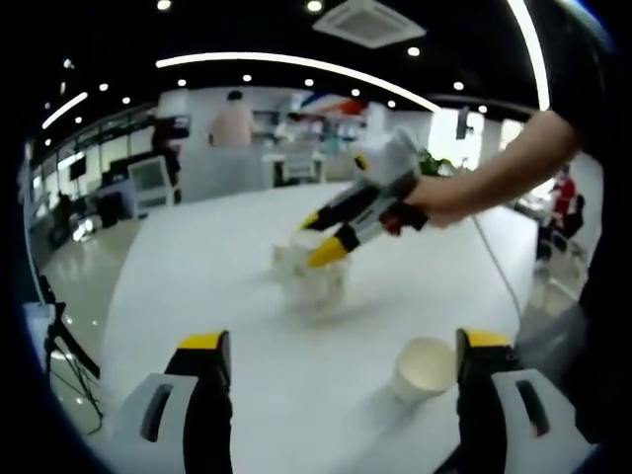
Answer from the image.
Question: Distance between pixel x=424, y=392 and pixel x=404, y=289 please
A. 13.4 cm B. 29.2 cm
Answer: B. 29.2 cm

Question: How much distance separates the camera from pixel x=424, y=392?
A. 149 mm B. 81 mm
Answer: A. 149 mm

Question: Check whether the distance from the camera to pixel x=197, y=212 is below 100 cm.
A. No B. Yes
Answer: B. Yes

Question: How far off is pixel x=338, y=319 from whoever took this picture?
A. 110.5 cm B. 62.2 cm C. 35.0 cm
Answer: C. 35.0 cm

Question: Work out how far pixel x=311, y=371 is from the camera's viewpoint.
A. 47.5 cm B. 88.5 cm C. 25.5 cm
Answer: C. 25.5 cm

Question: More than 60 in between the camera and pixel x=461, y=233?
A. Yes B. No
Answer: B. No

